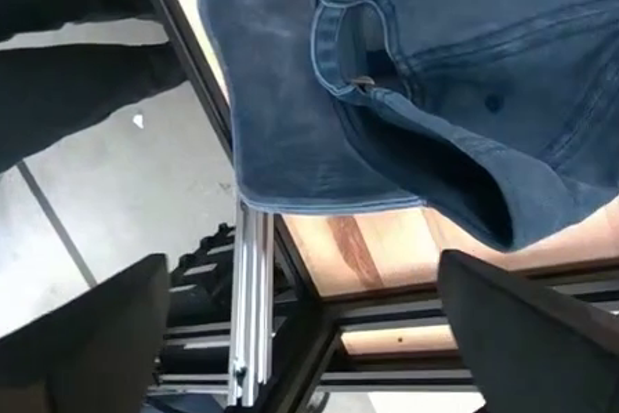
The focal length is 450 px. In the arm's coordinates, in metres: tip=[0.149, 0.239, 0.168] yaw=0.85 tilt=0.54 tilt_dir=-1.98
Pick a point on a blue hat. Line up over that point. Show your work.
Blue hat: at (441, 72)
Going straight down, the gripper lands at: (427, 127)
Offset right in the picture ≈ -0.005 m, ignoring height (the point only appears right of the landing spot because of the viewpoint)
Offset up in the picture ≈ 0.015 m
Picture right, in the arm's axes = (cos(yaw), sin(yaw)) = (cos(0.85), sin(0.85)) = (0.660, 0.751)
Picture up, in the arm's axes = (-sin(yaw), cos(yaw)) = (-0.751, 0.660)
Move = offset right · picture right + offset up · picture up = -0.005 · (0.660, 0.751) + 0.015 · (-0.751, 0.660) = (-0.015, 0.006) m
New position = tip + move = (0.149, 0.239) + (-0.015, 0.006) = (0.134, 0.245) m
Length of the move = √((-0.015)² + 0.006²) = 0.016 m
Lined up already (within 0.02 m)? 0.016 < 0.02, so yes
